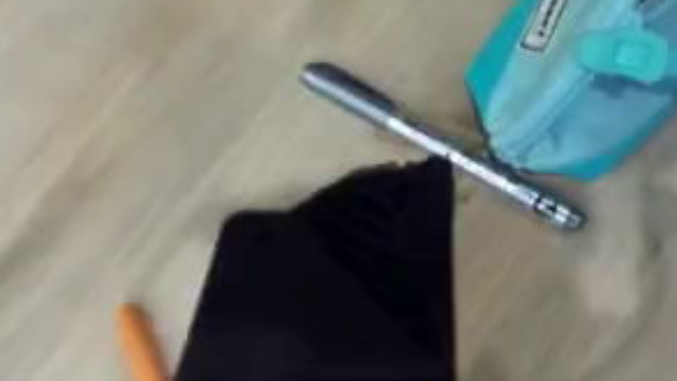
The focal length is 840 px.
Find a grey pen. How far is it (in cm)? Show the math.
Pixel: (329, 81)
Endpoints: (305, 67), (582, 225)
Apparent size = √((582 − 305)² + (225 − 67)²) = 319 px
Physical size ≈ 14.0 cm
Depth = focal length × physical size / apparent size = 840 × 14.0 / 319 = 36.9 cm
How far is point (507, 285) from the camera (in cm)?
37.2
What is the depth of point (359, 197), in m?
0.157
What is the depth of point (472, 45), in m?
0.389
